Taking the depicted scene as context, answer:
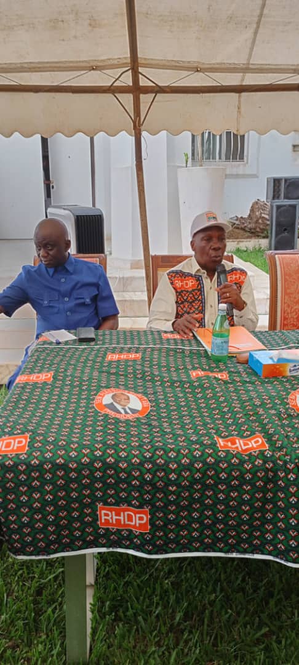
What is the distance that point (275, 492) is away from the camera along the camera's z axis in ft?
3.78

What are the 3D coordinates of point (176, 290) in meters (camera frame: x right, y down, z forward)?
(0.14, -0.21, 2.51)

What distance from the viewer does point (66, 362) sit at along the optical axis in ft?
5.93

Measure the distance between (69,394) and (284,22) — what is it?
2.49m

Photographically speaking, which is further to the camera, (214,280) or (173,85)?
(173,85)

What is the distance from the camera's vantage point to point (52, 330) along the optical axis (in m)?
2.54

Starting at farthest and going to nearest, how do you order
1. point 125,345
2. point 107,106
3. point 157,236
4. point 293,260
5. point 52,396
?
point 157,236, point 107,106, point 293,260, point 125,345, point 52,396

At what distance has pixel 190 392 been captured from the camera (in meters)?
1.53

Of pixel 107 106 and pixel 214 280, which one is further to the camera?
pixel 107 106

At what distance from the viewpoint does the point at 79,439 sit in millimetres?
1206

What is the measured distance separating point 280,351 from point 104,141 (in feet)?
25.6

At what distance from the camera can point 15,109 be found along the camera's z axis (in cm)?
349

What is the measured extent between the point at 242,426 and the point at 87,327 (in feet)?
4.35

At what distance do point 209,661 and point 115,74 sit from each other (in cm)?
329

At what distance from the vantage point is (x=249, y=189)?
43.3 ft

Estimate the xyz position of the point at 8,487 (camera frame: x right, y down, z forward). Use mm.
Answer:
(-326, 357, 1141)

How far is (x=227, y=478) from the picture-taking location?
45.0 inches

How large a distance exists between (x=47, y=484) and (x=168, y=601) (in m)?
0.87

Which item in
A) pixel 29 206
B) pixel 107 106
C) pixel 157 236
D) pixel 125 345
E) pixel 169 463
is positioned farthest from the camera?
pixel 29 206

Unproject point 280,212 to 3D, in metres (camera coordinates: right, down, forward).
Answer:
(2.21, -2.01, 8.30)

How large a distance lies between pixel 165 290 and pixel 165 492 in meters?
1.48

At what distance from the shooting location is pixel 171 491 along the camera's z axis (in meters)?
1.14

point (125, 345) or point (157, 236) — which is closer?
point (125, 345)
